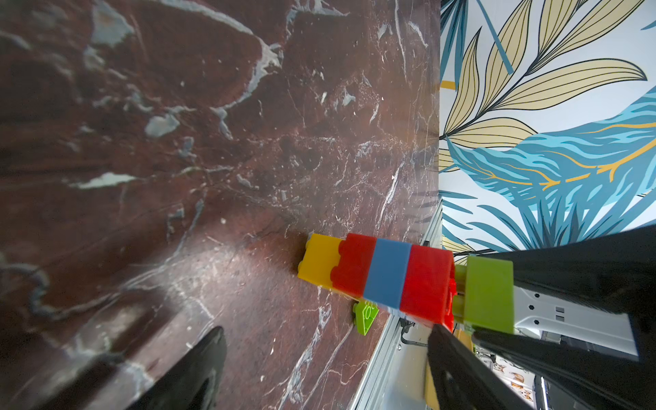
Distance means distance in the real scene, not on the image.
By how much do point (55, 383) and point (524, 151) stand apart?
0.757 m

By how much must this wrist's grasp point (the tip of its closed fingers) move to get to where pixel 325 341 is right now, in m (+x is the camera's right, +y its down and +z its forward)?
(-0.002, 0.068, 0.117)

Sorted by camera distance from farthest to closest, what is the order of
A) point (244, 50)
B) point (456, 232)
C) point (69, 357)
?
point (456, 232) → point (244, 50) → point (69, 357)

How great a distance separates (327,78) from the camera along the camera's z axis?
183mm

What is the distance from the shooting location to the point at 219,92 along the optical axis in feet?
0.369

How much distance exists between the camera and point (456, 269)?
0.121m

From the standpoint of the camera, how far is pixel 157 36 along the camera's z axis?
90 mm

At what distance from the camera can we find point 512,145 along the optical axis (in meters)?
0.558

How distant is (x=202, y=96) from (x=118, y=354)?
104mm

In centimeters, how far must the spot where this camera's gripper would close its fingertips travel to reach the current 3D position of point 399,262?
5.1

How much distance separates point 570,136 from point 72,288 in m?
0.760

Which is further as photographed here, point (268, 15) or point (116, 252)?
point (268, 15)

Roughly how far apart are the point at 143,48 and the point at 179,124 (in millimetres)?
27

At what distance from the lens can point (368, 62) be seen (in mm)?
239

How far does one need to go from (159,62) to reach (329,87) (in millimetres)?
122

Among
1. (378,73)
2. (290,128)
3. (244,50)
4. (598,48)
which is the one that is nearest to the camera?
(244,50)

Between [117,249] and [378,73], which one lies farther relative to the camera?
[378,73]

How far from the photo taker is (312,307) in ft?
0.624

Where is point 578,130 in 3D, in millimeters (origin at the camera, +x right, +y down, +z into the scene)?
(533, -148, 487)

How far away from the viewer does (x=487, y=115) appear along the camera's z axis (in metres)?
0.563

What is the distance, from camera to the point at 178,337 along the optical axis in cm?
10.5

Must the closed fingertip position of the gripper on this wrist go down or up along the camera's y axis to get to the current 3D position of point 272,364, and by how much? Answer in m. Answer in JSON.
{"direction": "down", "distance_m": 0.051}

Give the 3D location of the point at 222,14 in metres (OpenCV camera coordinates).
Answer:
(-0.051, -0.086, 0.111)

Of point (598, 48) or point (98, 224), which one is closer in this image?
point (98, 224)

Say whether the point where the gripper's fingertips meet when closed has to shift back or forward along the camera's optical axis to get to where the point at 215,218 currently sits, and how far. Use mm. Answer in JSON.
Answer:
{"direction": "forward", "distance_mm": 21}

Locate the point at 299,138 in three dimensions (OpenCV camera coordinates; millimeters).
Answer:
(-20, -44, 161)
